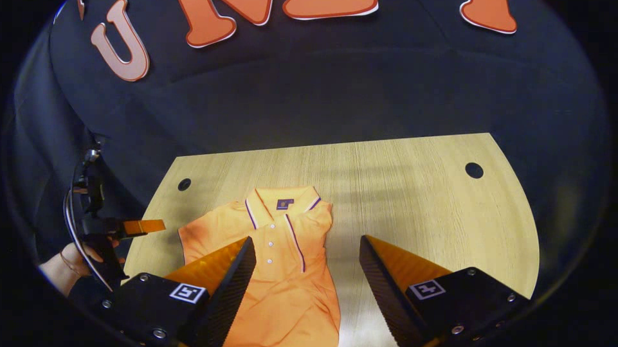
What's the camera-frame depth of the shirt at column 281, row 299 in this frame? 31.2 cm
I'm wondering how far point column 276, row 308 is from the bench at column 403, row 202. 35.0 cm
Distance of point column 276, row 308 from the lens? 29.9 cm
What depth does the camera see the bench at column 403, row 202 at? 40.7 cm
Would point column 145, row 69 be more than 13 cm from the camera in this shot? yes
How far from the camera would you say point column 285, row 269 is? 35.6 cm
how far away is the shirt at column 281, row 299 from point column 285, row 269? 7.0 cm
